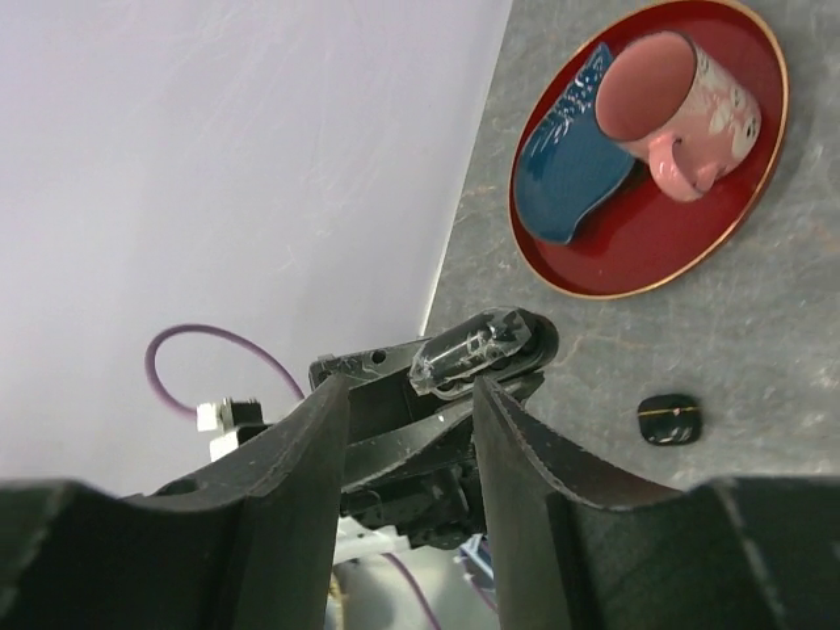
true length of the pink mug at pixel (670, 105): 13 centimeters
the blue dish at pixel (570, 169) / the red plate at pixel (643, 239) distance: 12 centimeters
